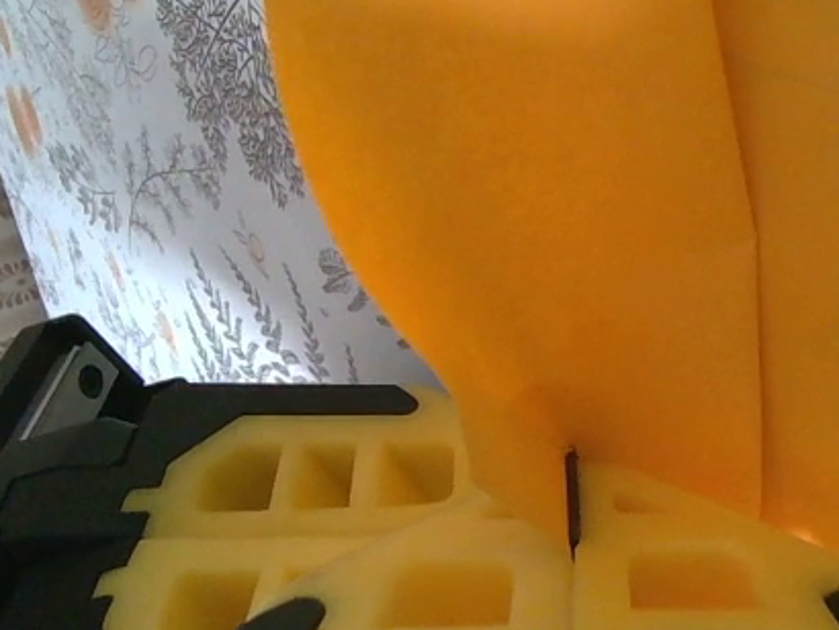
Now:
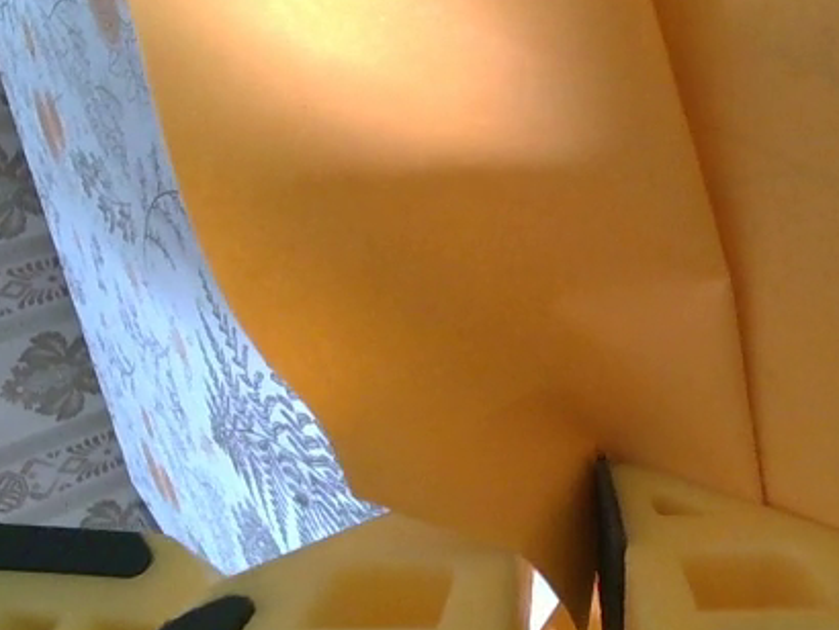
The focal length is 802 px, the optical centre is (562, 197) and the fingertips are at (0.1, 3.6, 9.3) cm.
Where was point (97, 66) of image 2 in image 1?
[82, 55]
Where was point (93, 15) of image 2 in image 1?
[79, 3]
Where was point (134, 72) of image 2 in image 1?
[123, 57]
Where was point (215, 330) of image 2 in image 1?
[206, 307]
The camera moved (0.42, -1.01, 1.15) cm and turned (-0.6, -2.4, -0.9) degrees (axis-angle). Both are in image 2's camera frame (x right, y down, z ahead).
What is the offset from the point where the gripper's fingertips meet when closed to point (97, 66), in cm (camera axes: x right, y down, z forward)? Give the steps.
Same point in image 1: (82, 55)
Lens distortion: small
Corrected for the turn = (82, 55) rotated by (0.6, 2.4, 0.9) degrees = (128, 43)
Parallax in x = 128 - 97 = 31 px
Pixels from centre = 128 - 562 = -434 px
Depth = (focal length * move right - pixels from centre * move ahead) / parallax = (802 * 0.42 - (-434) * 1.15) / 31 = (336.84 - (-499.1)) / 31 = 835.94 / 31 = 27.0 cm
Right of the camera: about -15.9 cm
Down from the camera: about -4.5 cm
Offset = (right, down, depth) - fingertips = (-15.9, -4.5, 27.0) - (0.1, 3.6, 9.3) = (-16.0, -8.1, 17.7) cm
Is that point where the fingertips would close? no
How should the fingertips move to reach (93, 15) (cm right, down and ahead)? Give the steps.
Same point in image 1: (79, 3)
Lens distortion: small
Corrected for the turn = (79, 3) rotated by (0.6, 2.4, 0.9) degrees = (126, -8)
Parallax in x = 126 - 93 = 33 px
Pixels from centre = 126 - 562 = -436 px
Depth = (focal length * move right - pixels from centre * move ahead) / parallax = (802 * 0.42 - (-436) * 1.15) / 33 = (336.84 - (-501.4)) / 33 = 838.24 / 33 = 25.4 cm
Right of the camera: about -15.1 cm
Down from the camera: about -5.9 cm
Offset = (right, down, depth) - fingertips = (-15.1, -5.9, 25.4) - (0.1, 3.6, 9.3) = (-15.2, -9.5, 16.1) cm
Is that point where the fingertips would close? no
